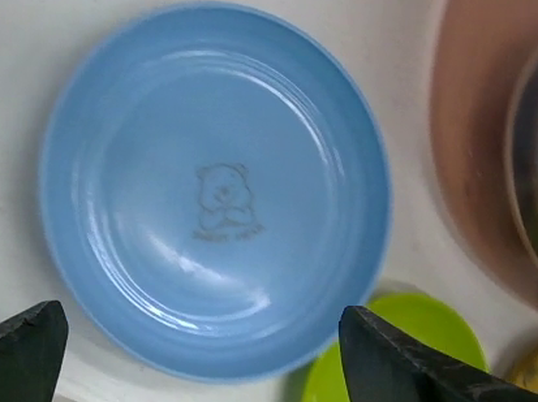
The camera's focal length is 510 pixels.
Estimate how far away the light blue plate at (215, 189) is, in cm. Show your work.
True size: about 19.8 cm
Edges: (202, 4), (228, 379)
Size in pixels = sqrt((228 - 202)^2 + (379 - 4)^2) = 376 px
Distance from the camera = focal length * true size / size in pixels = 510 * 19.8 / 376 = 26.9 cm
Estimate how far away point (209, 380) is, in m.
0.265
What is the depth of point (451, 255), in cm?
35.8
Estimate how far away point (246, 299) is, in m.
0.297
